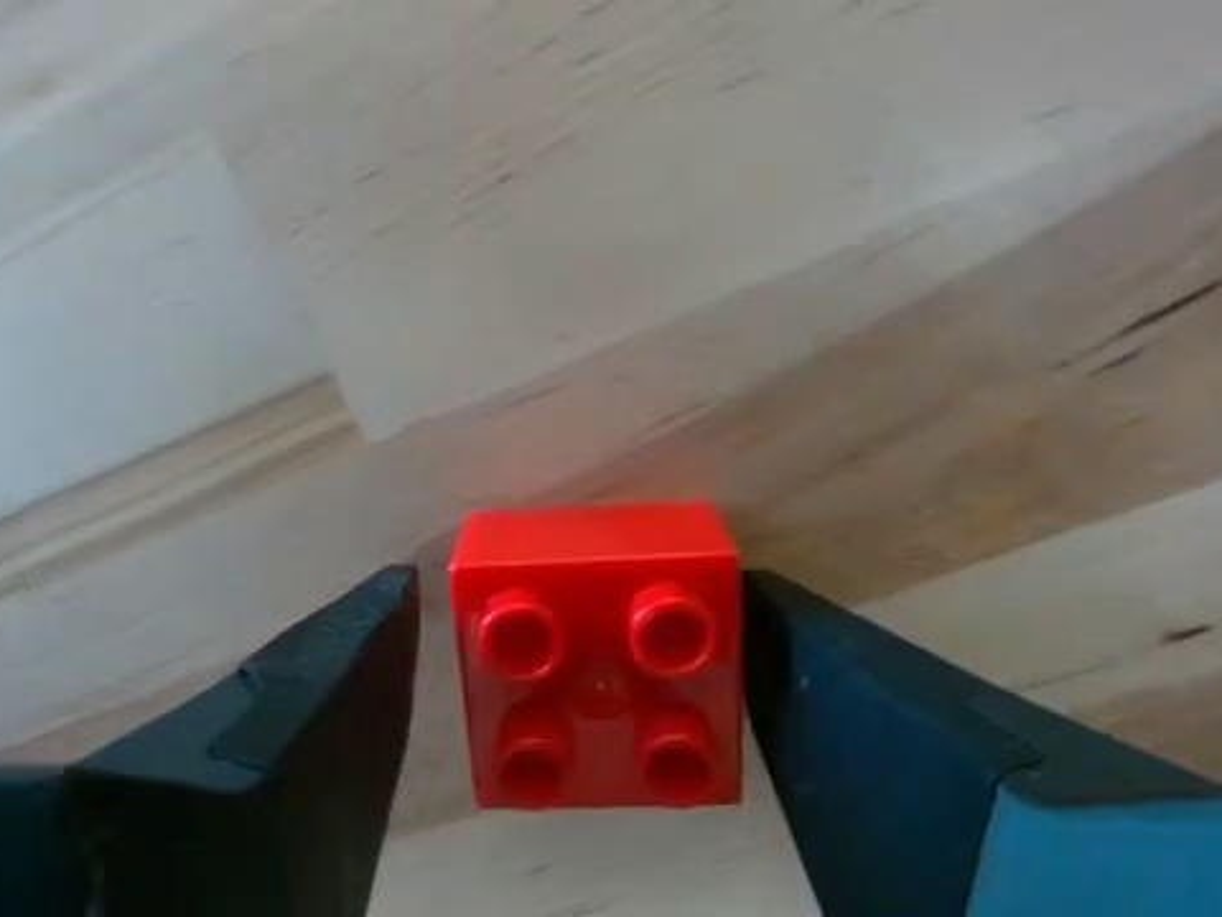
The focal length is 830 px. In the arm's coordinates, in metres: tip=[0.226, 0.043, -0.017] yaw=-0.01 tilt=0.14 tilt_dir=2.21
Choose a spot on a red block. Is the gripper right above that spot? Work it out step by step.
Red block: at (599, 615)
Spot straight below the gripper: (593, 610)
Error right in the image: about 0.001 m
Error up in the image: about 0.008 m
Image right, in the arm's axes = (cos(yaw), sin(yaw)) = (cos(-0.01), sin(-0.01)) = (1.000, -0.010)
Image up, in the arm's axes = (-sin(yaw), cos(yaw)) = (0.010, 1.000)
Move = error right * image right + error up * image up = 0.001 * (1.000, -0.010) + 0.008 * (0.010, 1.000) = (0.001, 0.008) m
New position = tip + move = (0.226, 0.043) + (0.001, 0.008) = (0.227, 0.051) m
Distance to move = sqrt(0.001^2 + 0.008^2) = 0.008 m
Lined up (within 0.02 m)? 0.008 < 0.02, so yes
